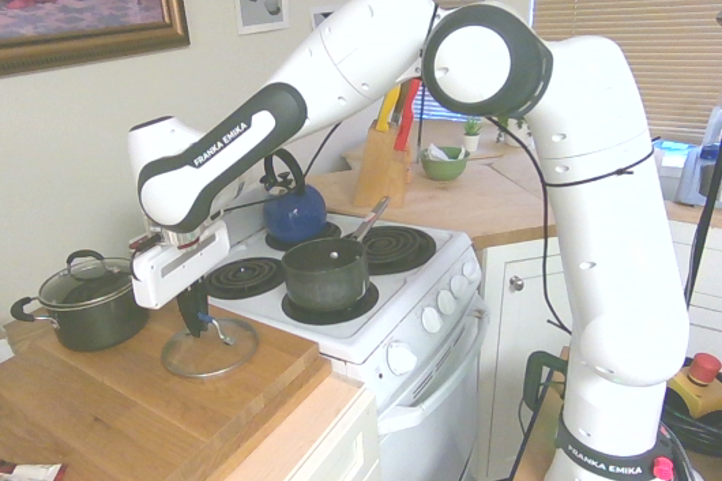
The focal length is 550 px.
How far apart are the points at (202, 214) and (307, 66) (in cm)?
22.1
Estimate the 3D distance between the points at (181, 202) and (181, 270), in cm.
19.7
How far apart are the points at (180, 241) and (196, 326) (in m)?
0.160
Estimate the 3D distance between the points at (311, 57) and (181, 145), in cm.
24.7
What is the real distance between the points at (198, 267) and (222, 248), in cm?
6.9
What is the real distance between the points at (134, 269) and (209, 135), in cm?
24.3
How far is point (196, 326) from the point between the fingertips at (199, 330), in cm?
2.3
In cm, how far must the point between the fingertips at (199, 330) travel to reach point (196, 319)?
3.4
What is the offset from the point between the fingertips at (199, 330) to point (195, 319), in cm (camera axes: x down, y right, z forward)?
-2.3, 0.0, -2.8
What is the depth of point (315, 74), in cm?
61.4
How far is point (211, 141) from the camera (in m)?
0.638
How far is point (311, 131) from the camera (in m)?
0.648
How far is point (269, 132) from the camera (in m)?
0.622
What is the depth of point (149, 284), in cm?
77.1
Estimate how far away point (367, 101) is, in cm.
64.3
